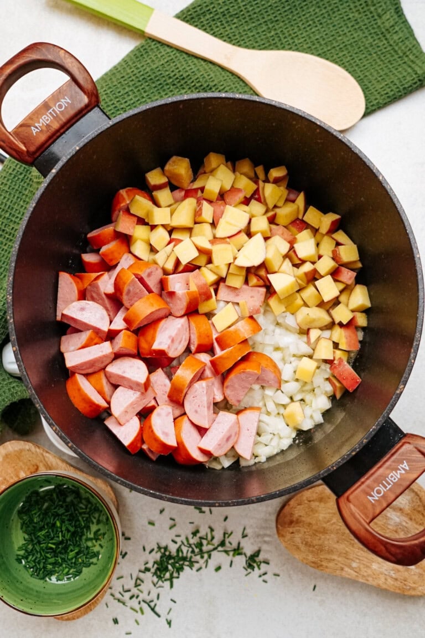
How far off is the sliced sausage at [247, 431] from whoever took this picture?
52.6 cm.
